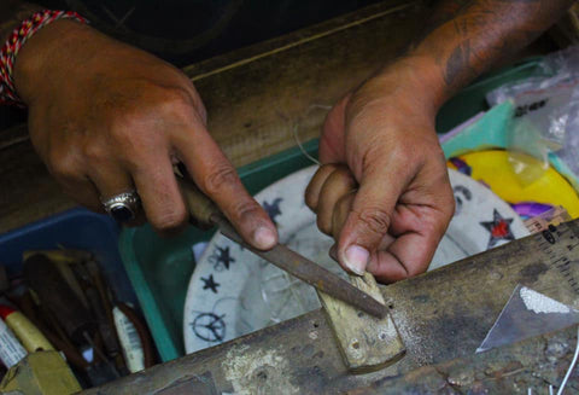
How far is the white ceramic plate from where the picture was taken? 61.2 centimeters.
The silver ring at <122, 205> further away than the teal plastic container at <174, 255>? No.
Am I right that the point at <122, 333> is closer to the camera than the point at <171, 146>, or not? No.
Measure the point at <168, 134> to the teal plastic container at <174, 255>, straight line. 21.1 centimeters.
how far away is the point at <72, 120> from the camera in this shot 48.3 centimeters.
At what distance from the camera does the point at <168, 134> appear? 46.9 centimeters.
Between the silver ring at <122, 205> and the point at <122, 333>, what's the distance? 14.7 centimeters.
